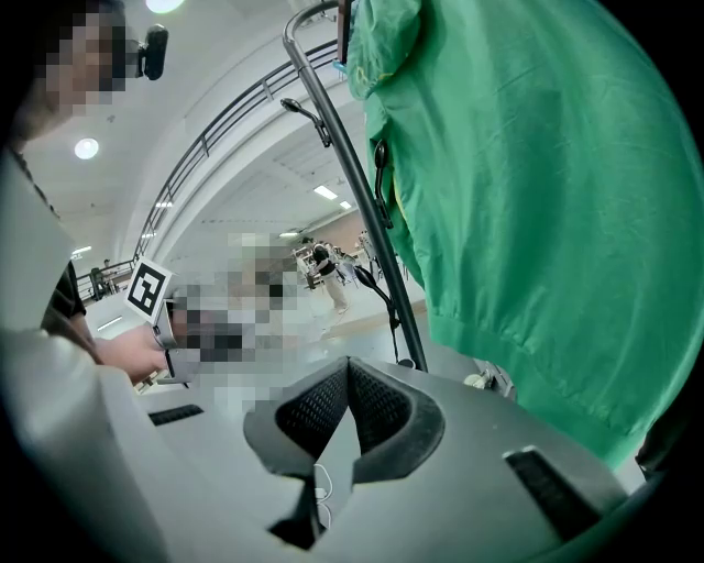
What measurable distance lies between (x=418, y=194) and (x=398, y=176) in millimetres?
54

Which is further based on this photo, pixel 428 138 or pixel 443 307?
pixel 443 307

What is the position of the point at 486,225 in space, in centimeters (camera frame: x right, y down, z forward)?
(14.7, -5.8, 14.9)

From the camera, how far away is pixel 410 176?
0.28 meters

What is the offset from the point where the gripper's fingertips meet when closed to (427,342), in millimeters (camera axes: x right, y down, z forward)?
(681, 533, 1282)

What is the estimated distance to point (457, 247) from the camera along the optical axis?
0.22 metres

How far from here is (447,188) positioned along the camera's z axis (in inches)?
8.00

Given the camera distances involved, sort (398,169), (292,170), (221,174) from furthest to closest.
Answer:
1. (292,170)
2. (221,174)
3. (398,169)

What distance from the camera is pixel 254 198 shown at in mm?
2675

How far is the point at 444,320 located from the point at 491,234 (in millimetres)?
206

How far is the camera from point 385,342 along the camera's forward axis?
1.65m

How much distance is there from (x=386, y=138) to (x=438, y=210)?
174mm

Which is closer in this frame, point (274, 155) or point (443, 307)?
point (443, 307)

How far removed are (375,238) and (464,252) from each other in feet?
0.41

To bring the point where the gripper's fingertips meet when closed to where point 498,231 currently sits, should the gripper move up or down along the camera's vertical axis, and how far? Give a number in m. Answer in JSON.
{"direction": "up", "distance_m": 0.102}

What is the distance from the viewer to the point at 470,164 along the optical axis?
136 mm

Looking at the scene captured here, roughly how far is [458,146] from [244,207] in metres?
3.70

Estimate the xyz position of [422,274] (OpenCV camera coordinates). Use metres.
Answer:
(0.143, -0.009, 0.327)

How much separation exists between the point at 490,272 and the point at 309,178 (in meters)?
3.62

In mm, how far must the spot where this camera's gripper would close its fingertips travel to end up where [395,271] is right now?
147

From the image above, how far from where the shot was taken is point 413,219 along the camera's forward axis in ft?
0.98

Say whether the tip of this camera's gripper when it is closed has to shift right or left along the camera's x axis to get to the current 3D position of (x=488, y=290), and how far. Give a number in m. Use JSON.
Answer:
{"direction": "right", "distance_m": 0.183}

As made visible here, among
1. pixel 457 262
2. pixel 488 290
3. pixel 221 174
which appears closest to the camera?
pixel 488 290

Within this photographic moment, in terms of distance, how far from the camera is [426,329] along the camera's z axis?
5.187ft

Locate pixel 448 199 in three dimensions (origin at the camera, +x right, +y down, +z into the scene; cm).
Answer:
(13.9, -11.6, 21.1)

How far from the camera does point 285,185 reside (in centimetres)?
281.7

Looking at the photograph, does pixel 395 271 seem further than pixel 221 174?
No
